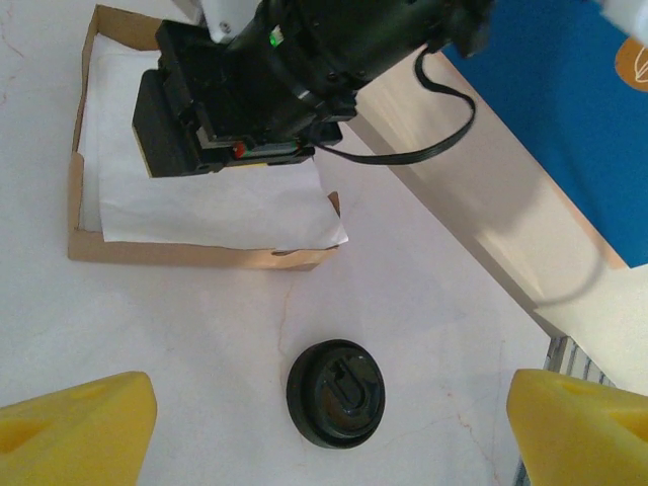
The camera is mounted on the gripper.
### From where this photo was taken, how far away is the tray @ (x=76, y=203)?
264 mm.

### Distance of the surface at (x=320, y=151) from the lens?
458 mm.

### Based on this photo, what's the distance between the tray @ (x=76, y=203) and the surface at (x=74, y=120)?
116 mm.

